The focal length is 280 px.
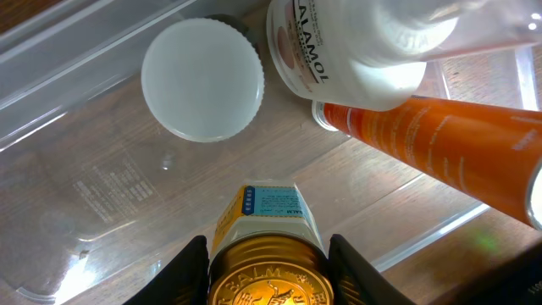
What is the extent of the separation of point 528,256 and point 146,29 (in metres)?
0.39

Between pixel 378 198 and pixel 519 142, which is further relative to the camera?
pixel 378 198

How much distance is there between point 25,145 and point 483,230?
0.37 meters

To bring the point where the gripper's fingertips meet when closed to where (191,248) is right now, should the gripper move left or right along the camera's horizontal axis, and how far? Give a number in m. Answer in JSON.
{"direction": "left", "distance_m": 0.023}

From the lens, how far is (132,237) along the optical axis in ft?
0.66

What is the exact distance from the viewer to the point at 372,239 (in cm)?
23.6

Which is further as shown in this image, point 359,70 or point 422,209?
point 422,209

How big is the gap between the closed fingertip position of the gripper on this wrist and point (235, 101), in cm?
6.4

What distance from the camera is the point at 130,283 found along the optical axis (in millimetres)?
211

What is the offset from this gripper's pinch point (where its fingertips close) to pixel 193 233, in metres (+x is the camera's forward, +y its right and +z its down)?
(0.112, -0.058, 0.027)

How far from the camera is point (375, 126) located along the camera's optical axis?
0.385ft

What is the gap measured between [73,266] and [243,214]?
184mm

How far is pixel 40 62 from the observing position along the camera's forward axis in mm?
161

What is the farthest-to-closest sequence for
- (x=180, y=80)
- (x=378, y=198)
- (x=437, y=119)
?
(x=378, y=198)
(x=180, y=80)
(x=437, y=119)

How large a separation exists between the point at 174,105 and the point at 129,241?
0.438ft

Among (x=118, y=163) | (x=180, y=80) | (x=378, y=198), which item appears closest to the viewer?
(x=180, y=80)

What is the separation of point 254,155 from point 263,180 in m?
0.02

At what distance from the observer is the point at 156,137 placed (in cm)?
18.2

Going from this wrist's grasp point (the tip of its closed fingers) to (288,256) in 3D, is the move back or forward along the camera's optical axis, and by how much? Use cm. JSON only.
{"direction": "back", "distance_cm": 1.8}

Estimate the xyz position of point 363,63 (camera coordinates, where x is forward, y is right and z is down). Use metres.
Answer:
(0.088, 0.030, -0.029)

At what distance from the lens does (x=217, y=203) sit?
0.20 metres

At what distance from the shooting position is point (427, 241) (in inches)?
9.71

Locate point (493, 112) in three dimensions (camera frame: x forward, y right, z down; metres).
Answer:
(0.079, 0.065, -0.012)

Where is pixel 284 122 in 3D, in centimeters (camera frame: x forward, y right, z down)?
(19.4, 1.0, -2.2)

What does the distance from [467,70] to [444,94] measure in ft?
0.08

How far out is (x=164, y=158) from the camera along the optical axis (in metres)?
0.19
